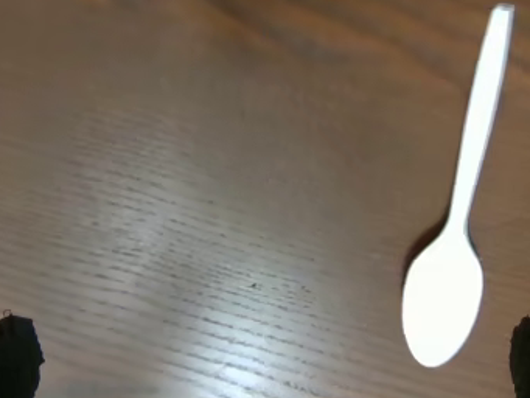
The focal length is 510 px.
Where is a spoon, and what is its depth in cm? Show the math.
Location: (443, 283)
Edges: (427, 366), (500, 5)
Size in pixels = sqrt((500 - 427)**2 + (366 - 5)**2) = 368 px
Actual size ~ 17.1 cm
Distance from the camera = focal length * actual size / size in pixels = 510 * 17.1 / 368 = 23.7 cm
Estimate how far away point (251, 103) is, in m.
0.225
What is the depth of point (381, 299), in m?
0.250
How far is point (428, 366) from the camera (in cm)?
25.8
